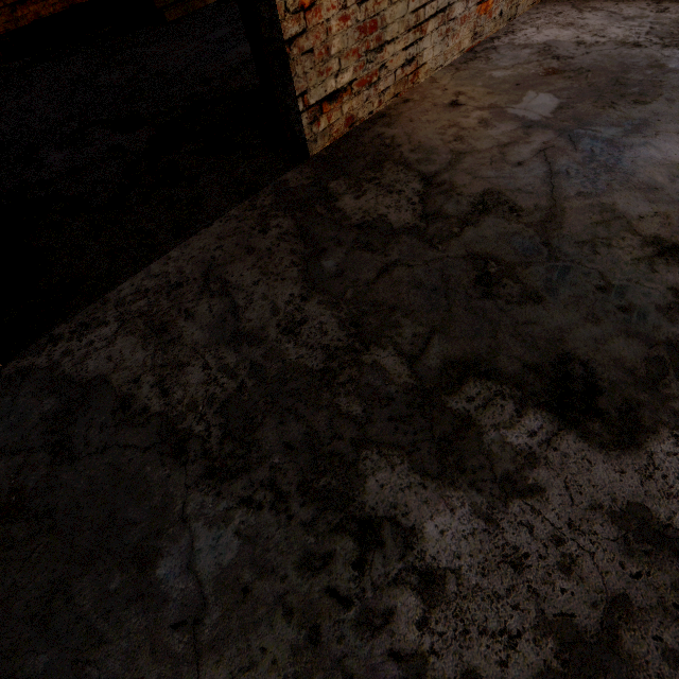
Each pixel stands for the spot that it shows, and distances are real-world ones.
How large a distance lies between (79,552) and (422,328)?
1710 millimetres

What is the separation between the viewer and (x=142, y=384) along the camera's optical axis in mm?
1715

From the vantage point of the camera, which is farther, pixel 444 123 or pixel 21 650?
pixel 444 123

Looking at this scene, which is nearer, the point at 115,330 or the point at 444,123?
the point at 115,330

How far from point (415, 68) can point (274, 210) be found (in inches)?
73.8

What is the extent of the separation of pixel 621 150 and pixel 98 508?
344cm

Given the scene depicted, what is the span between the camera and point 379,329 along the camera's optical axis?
168 centimetres

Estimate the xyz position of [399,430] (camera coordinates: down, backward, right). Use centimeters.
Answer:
(37, -140, 25)

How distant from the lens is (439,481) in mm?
1278

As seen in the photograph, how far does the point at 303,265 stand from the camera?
6.56 feet

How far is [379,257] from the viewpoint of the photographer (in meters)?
1.95

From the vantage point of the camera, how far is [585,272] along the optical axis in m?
1.69

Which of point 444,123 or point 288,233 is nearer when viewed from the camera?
point 288,233

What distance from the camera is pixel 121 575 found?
4.15 feet

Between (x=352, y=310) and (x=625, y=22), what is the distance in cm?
390

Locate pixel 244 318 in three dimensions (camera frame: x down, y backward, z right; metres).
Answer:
(-0.11, -1.85, -0.52)

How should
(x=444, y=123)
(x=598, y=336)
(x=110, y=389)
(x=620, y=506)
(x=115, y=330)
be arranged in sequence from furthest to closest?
(x=444, y=123) → (x=115, y=330) → (x=110, y=389) → (x=598, y=336) → (x=620, y=506)

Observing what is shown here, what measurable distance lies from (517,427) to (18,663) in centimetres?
197

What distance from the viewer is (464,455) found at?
1313 mm

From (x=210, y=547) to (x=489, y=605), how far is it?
3.21ft

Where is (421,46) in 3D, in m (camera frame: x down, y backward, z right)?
(-2.42, -2.80, 0.68)

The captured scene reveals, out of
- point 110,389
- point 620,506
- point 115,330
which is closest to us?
point 620,506

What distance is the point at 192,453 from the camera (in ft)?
4.86
